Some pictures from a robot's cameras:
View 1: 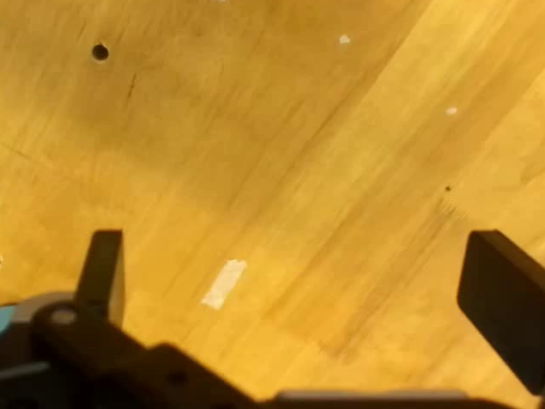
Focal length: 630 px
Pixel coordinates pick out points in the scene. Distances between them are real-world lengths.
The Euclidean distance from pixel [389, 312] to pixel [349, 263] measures 0.050 metres.
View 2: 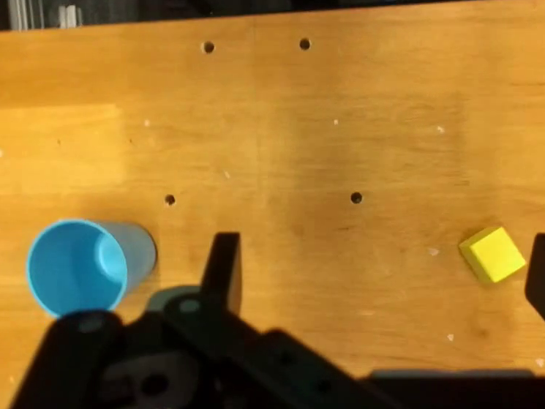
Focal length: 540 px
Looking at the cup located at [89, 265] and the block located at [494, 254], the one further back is the cup.
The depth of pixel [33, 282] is 0.435 metres.
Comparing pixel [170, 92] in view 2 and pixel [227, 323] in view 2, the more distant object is pixel [170, 92] in view 2.
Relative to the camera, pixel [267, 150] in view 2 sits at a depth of 0.477 metres.
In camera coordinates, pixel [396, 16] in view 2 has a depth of 0.451 metres.
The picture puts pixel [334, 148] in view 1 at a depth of 0.409 metres.
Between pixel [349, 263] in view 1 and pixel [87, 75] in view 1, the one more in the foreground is pixel [87, 75] in view 1.
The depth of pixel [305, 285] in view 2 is 0.474 metres.
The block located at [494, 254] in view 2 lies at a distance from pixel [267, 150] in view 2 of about 0.209 metres.
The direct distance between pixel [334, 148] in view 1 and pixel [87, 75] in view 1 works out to 0.162 metres.
